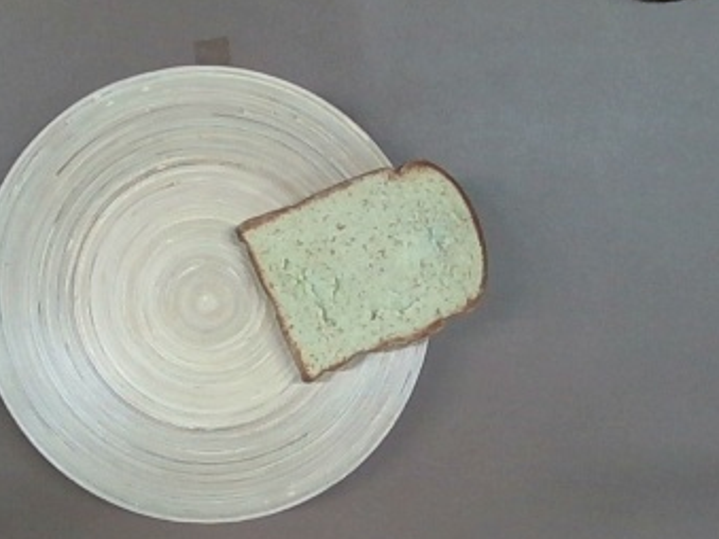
**If a hand at the photo's centre retreats from the plate at 121,329, does it go right or left? Format: JSON**
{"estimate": "right"}

**Suppose the plate at 121,329 gets flicked horizontally so it leaves the picture as soon as possible. Does it go left or right? Format: JSON**
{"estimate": "left"}

